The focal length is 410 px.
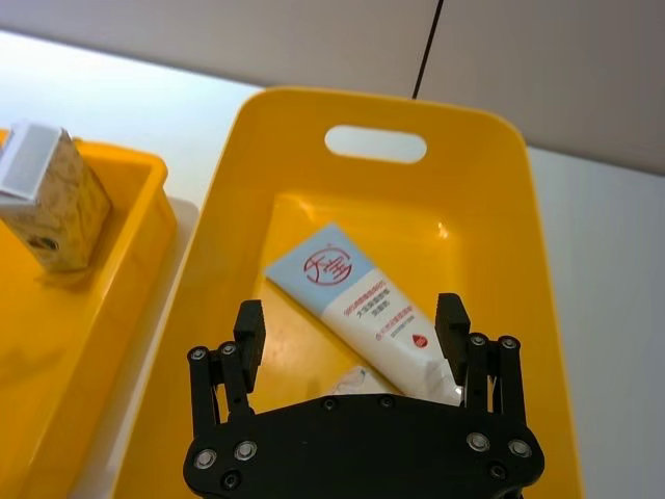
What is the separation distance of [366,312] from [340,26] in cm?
26.8

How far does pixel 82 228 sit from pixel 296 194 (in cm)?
17.2

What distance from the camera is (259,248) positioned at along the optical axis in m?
0.343

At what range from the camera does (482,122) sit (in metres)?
0.286

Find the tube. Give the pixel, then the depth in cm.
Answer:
[364, 306], 31.4 cm

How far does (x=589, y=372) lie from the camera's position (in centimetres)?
33.8

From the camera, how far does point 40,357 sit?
0.298m

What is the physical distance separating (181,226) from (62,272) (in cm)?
9.9

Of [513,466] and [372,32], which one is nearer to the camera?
[513,466]

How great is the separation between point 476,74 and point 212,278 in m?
0.317

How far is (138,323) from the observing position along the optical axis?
1.034ft

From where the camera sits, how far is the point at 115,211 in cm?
35.7

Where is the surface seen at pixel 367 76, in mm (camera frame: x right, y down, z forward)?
(34, -180, 425)

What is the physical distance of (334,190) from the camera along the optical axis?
0.362m

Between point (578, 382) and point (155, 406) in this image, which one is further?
point (578, 382)

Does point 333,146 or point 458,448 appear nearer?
point 458,448

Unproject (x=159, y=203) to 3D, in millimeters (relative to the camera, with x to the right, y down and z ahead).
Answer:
(-134, -35, 312)

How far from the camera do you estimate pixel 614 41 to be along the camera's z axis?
33.5 cm
